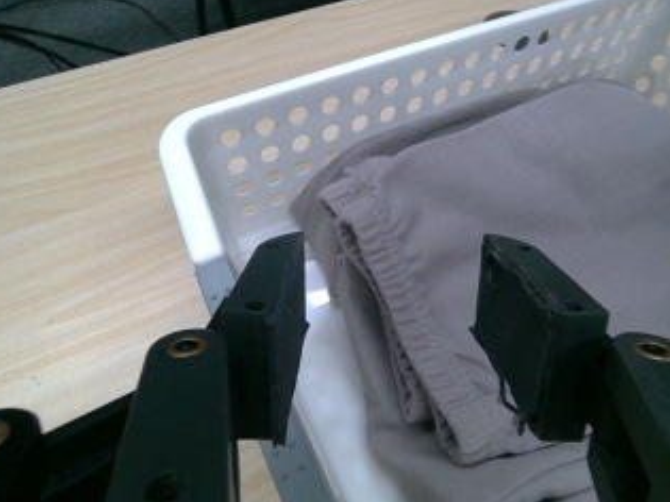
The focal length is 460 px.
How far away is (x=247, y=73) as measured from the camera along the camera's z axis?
0.318 meters

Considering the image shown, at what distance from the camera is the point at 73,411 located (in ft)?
0.672

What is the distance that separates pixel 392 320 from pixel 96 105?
0.237 meters

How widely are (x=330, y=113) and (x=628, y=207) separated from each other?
0.564ft

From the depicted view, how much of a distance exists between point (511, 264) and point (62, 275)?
22.8 cm

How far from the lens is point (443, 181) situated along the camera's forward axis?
0.233m

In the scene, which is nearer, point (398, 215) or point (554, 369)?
point (554, 369)

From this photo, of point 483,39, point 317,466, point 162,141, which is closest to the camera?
point 317,466

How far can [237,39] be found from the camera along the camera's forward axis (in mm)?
337

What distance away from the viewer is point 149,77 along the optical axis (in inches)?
12.41

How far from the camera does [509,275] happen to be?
0.089m

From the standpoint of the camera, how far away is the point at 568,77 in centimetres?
26.3

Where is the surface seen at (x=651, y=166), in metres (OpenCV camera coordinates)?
(0.178, -0.047, 0.249)

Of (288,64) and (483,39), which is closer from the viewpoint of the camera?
(483,39)

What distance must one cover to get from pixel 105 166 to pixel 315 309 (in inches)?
6.12

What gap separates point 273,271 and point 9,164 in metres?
0.262

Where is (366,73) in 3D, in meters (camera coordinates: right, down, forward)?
(0.014, -0.076, 0.198)

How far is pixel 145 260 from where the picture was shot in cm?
24.3

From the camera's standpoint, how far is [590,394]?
7.6cm

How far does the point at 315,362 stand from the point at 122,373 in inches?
3.45

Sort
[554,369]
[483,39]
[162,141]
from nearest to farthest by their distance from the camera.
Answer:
[554,369] < [162,141] < [483,39]

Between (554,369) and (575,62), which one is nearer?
(554,369)

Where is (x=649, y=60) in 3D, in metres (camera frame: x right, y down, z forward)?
(0.192, -0.116, 0.271)
